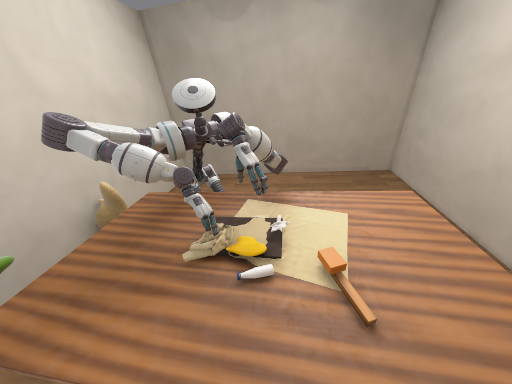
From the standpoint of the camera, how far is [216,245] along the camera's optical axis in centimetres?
72.9

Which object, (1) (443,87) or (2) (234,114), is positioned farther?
(1) (443,87)

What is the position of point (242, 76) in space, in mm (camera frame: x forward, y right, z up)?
(2574, -190, 1629)

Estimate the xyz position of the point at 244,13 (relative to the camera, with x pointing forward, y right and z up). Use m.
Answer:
(2.238, -0.141, 2.189)

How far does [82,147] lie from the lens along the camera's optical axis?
0.659 meters

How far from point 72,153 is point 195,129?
4.490ft

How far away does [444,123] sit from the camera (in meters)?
1.899

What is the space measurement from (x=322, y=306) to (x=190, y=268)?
486 millimetres

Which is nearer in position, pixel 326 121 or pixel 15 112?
pixel 15 112

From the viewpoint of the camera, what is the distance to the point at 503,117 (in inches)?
54.26

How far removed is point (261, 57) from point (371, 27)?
1.318 metres

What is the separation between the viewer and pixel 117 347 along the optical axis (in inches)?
19.84

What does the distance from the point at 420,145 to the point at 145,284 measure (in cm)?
303.6

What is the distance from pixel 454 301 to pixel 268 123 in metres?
2.718

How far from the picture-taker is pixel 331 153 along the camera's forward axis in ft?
9.584

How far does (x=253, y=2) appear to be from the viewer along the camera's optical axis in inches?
85.69

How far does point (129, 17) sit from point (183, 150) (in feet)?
8.180

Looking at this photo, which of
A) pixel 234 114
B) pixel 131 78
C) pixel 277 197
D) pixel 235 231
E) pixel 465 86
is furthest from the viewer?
pixel 131 78

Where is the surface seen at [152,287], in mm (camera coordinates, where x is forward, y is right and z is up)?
(655, -372, -343)

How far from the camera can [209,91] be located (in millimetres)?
1045

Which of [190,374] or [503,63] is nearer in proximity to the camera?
[190,374]

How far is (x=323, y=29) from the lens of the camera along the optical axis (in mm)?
2203

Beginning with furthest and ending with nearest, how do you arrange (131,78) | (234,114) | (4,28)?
(131,78), (4,28), (234,114)
